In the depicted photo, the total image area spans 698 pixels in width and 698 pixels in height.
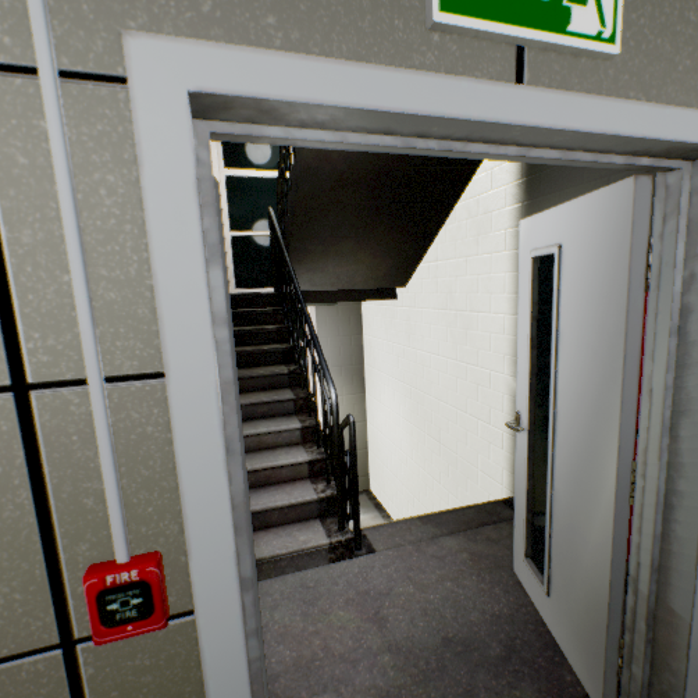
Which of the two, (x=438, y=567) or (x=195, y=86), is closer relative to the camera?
(x=195, y=86)

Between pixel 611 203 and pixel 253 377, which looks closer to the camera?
pixel 611 203

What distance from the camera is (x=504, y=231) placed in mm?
3507

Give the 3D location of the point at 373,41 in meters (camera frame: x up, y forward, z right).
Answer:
(0.60, 0.90, 0.05)

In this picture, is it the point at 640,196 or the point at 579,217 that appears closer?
the point at 640,196

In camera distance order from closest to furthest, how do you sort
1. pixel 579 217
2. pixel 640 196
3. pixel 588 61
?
pixel 588 61, pixel 640 196, pixel 579 217

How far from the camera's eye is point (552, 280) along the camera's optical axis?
204cm

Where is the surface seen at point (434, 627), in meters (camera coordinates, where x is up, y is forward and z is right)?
(-1.46, 2.22, 0.45)

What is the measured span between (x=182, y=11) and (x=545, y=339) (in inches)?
74.8

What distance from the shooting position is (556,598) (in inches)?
80.0

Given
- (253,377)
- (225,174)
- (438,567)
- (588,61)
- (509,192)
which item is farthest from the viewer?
(225,174)

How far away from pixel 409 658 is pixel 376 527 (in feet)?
3.98

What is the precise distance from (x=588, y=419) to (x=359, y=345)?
5.82m

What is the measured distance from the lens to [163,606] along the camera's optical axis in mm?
872

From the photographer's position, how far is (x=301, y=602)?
2510mm

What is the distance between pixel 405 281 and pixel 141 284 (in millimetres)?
4741

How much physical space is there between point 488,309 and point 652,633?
2687mm

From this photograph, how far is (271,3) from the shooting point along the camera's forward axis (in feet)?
2.77

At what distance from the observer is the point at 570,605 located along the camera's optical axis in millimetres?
1894

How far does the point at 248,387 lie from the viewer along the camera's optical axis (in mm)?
4086

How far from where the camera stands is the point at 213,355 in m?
0.86

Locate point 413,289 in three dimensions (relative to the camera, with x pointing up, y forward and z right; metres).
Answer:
(0.69, 5.31, 0.80)

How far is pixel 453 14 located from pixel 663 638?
1988 millimetres
